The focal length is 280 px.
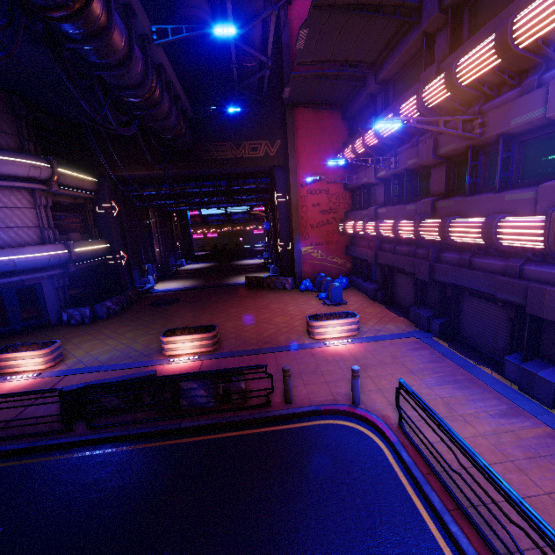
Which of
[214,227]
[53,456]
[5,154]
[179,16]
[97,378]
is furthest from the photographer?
[214,227]

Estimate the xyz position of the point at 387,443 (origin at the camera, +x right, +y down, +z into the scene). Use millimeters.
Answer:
(2559, 3856, 6508)

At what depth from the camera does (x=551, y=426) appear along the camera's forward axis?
6392 millimetres

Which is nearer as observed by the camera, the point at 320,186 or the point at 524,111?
the point at 524,111

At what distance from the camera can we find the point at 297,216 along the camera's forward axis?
20181 millimetres

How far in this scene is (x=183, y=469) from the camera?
6224 mm

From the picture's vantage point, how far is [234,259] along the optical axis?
42492 millimetres

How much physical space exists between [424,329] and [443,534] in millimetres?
8355

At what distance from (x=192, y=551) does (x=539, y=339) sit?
955 centimetres

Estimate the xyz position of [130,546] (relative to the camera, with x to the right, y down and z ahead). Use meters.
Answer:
(-2.49, 4.56, 4.77)

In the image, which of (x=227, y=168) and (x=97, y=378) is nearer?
(x=97, y=378)

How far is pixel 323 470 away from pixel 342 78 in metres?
18.2

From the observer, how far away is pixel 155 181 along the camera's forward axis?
2332cm

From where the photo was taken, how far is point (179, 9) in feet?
57.0

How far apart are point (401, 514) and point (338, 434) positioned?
209 centimetres

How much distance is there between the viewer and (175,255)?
1531 inches

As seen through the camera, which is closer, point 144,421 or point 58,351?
point 144,421

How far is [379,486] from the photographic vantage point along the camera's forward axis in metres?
5.51

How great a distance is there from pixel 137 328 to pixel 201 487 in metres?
11.0

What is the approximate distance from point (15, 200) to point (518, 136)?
845 inches

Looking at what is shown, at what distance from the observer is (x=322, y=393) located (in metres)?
8.24

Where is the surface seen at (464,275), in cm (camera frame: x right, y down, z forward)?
(638, -8, 958)

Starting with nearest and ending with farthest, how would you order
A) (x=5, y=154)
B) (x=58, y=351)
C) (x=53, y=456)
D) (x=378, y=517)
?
1. (x=378, y=517)
2. (x=53, y=456)
3. (x=58, y=351)
4. (x=5, y=154)
